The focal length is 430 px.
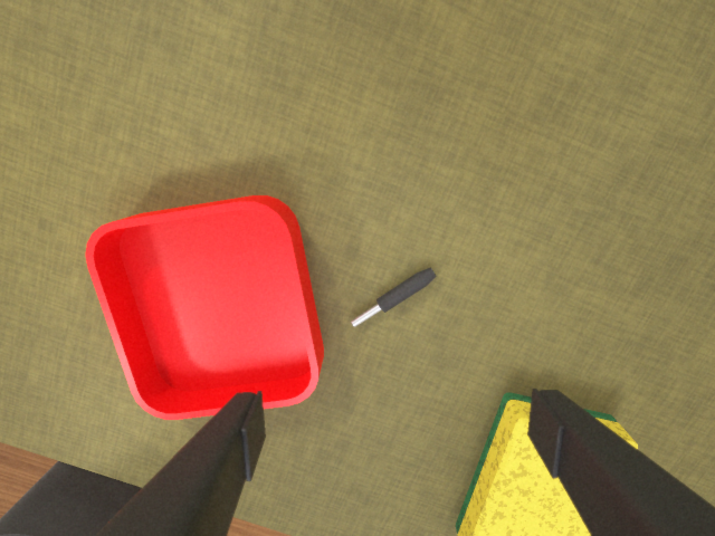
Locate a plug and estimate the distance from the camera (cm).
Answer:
[398,295], 21.4 cm

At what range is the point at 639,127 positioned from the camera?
196 mm

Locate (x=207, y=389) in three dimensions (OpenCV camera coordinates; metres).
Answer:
(-0.084, 0.068, 0.239)

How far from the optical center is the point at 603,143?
19.8cm

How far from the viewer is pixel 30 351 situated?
9.47 inches

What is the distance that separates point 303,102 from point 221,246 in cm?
8.1

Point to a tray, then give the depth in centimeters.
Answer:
[209, 305], 22.5 centimeters

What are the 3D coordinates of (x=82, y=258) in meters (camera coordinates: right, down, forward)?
(-0.143, -0.005, 0.224)

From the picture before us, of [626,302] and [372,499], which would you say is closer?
[626,302]

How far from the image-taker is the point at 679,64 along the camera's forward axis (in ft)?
0.616

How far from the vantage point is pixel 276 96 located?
0.198m

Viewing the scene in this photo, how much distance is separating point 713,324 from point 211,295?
0.861 feet

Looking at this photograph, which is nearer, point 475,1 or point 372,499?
point 475,1

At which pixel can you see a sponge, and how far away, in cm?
(520, 481), 22.1 cm

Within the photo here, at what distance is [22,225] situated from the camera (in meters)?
0.220

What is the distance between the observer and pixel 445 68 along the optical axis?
19.2 centimetres

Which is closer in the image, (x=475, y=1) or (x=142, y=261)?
(x=475, y=1)

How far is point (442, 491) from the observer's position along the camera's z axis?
256 mm

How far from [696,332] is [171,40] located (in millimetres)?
297

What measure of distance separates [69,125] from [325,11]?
13.2 cm
